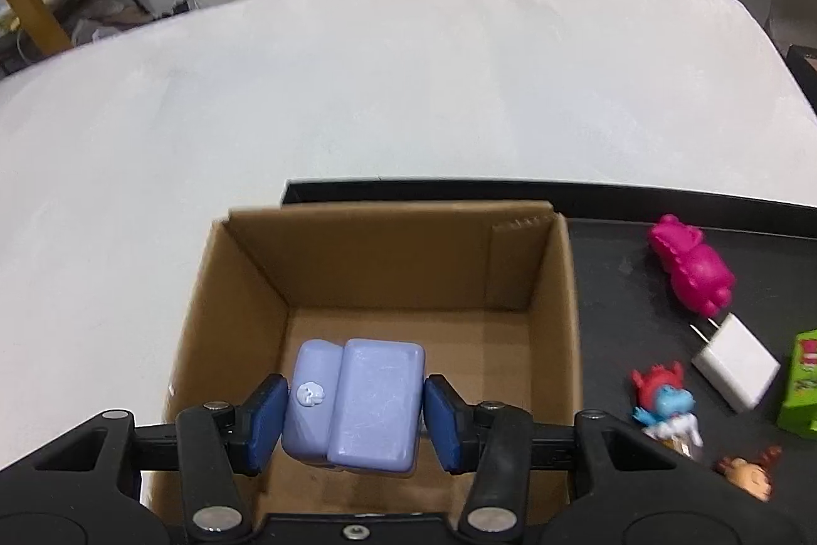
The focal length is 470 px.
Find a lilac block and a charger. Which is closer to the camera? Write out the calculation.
Lilac block: at (379, 397), depth ~ 12.8 cm
Charger: at (734, 360), depth ~ 19.5 cm
Compare the depths: 12.8 < 19.5
Closer to the camera: lilac block
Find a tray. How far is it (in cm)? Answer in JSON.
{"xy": [622, 284], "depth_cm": 25.2}
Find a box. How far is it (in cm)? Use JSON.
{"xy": [473, 281], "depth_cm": 23.1}
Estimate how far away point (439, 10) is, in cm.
44.3
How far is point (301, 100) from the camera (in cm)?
40.9
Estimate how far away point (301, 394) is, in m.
0.13
